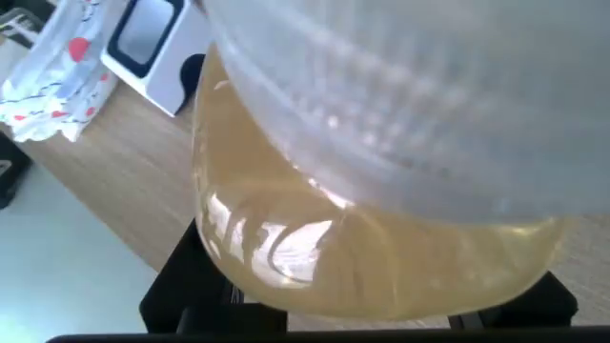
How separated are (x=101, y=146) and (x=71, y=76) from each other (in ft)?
0.263

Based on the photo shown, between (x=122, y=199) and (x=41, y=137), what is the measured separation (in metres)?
0.165

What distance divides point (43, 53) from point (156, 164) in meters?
0.162

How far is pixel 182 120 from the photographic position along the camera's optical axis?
1.030ft

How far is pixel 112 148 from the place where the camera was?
336 mm

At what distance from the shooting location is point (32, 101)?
33.2cm

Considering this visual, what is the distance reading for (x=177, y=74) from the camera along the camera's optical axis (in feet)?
1.032

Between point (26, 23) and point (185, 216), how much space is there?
0.252m

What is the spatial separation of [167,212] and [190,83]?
0.136 metres

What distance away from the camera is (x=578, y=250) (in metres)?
0.181

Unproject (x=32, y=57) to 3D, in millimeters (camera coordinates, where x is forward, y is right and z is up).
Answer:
(309, -272, 114)

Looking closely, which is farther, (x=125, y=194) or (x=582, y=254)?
(x=125, y=194)

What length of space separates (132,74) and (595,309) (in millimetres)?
393

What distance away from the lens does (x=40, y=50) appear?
1.015 feet

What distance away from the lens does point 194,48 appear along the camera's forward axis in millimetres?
318

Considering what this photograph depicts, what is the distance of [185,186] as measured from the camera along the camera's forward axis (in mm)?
289

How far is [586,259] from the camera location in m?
0.178

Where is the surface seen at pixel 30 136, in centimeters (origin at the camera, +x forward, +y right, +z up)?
(37.5, -33.3, 4.2)

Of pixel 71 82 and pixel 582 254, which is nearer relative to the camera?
pixel 582 254

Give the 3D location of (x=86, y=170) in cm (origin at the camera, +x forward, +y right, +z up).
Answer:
(34.0, -24.0, 0.1)
